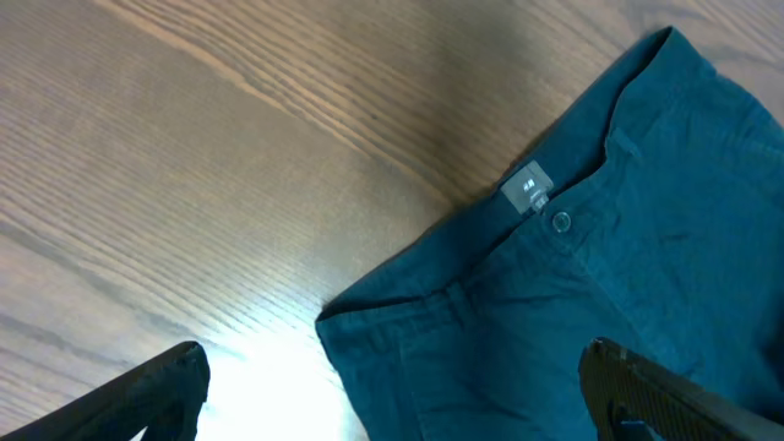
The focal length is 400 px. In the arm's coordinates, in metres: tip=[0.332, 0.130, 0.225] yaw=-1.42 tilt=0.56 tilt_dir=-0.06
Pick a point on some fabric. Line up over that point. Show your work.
Fabric: at (641, 263)
Going straight down, the gripper lands at: (357, 289)
Gap right in the image: about 0.252 m
Gap up in the image: about 0.021 m
Image right, in the arm's axes = (cos(yaw), sin(yaw)) = (cos(-1.42), sin(-1.42)) = (0.150, -0.989)
Image up, in the arm's axes = (-sin(yaw), cos(yaw)) = (0.989, 0.150)
Move = gap right * image right + gap up * image up = 0.252 * (0.150, -0.989) + 0.021 * (0.989, 0.150) = (0.059, -0.246) m
Target = tip + move = (0.332, 0.130) + (0.059, -0.246) = (0.391, -0.116) m
Length of the move = sqrt(0.059^2 + (-0.246)^2) = 0.253 m
Lined up already (within 0.02 m)? 0.253 >= 0.02, so no
